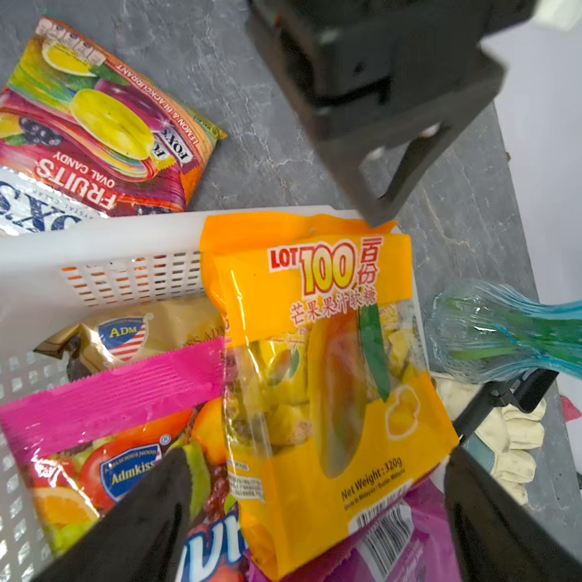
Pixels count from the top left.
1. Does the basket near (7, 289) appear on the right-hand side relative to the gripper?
no
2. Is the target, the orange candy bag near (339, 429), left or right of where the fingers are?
In this image, the orange candy bag near (339, 429) sits on the gripper's right.
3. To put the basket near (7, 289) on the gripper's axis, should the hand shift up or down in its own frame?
To aim directly at the basket near (7, 289), the end effector must shift, in its own frame, up.
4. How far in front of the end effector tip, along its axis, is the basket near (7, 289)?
The axial distance from the jaws to the basket near (7, 289) is 2.5 inches.
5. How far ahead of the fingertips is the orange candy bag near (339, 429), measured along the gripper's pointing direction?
Depth-wise, along the approach, the orange candy bag near (339, 429) lies in front of the fingers by 2.5 inches.
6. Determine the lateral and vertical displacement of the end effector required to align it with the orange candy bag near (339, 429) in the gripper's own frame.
The sideways and vertical offset from the gripper's axis to the orange candy bag near (339, 429) is 0.5 inches right and 2.2 inches down.
